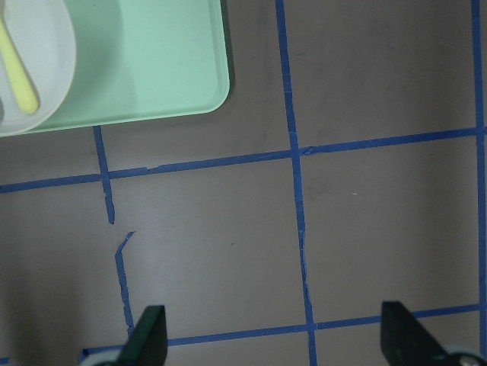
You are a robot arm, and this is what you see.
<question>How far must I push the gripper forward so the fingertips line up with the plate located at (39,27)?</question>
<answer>Close to 11.1 in.</answer>
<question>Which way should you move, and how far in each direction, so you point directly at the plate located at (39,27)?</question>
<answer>10.2 in to the left and 8.6 in up to line up with the plate located at (39,27).</answer>
